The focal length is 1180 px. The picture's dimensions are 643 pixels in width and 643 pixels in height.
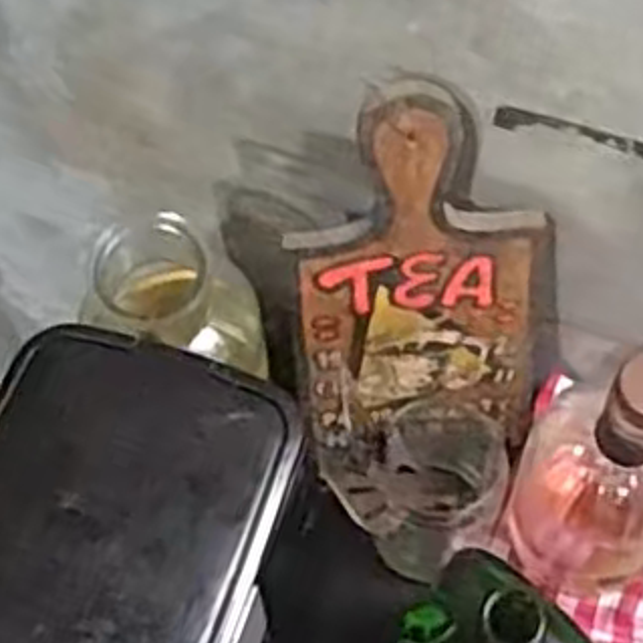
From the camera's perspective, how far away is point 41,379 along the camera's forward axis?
523 mm

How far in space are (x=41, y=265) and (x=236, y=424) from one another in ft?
1.670

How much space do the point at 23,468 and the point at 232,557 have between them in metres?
0.098

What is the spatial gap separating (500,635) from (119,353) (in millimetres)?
203

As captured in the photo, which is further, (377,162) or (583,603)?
(583,603)

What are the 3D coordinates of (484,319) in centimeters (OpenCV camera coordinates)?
(9.3, -0.1, 67.4)

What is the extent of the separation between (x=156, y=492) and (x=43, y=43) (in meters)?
0.299

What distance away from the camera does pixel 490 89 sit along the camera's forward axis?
1.808 ft

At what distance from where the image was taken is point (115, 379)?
52.1 centimetres

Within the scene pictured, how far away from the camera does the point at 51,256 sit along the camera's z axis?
947 millimetres

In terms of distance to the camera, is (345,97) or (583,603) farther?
(583,603)

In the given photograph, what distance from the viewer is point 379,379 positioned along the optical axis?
70.7 centimetres

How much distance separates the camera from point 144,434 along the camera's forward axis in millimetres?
512

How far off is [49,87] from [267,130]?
0.150 metres

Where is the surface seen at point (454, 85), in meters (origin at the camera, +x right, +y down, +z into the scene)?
(0.063, -0.113, 0.556)

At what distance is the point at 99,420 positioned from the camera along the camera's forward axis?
0.516 metres

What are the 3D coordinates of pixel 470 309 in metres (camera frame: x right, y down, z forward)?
(0.084, -0.007, 0.667)

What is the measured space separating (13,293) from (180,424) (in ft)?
1.871

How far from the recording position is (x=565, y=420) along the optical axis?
0.658 m

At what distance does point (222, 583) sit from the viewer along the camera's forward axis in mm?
485
